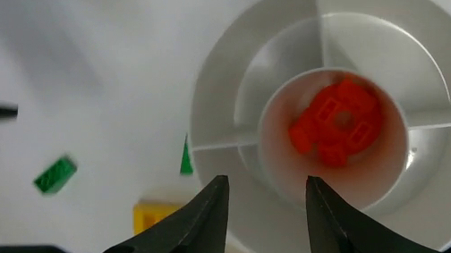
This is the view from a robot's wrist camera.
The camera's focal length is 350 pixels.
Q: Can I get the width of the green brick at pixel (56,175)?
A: 2.0 centimeters
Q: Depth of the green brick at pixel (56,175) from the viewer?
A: 30.3 centimeters
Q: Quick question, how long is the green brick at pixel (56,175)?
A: 3.6 centimeters
